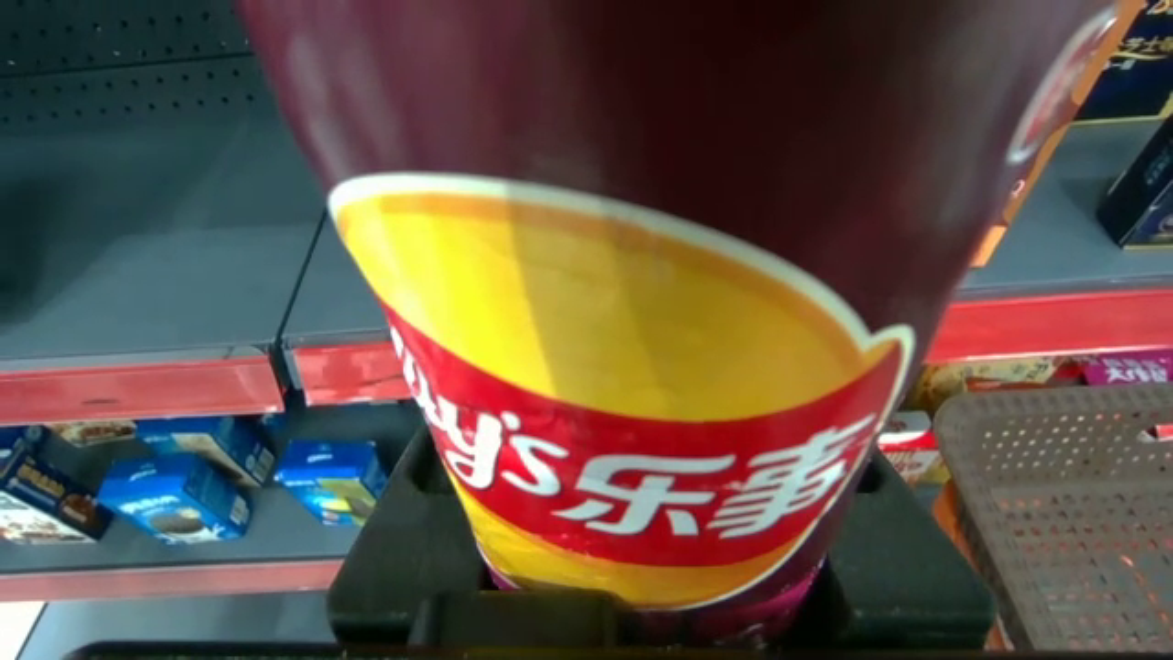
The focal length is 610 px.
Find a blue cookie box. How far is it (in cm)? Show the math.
Position in the image: (165, 486)
Edges: (121, 461), (241, 537)
Size in the image = sqrt((241 - 121)^2 + (537 - 461)^2) = 142 px
Physical size ≈ 15.8 cm
Distance = focal length * physical size / size in the image = 610 * 15.8 / 142 = 67.9 cm
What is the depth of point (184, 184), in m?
0.52
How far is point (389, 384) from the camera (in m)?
0.41
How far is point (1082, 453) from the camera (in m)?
0.41
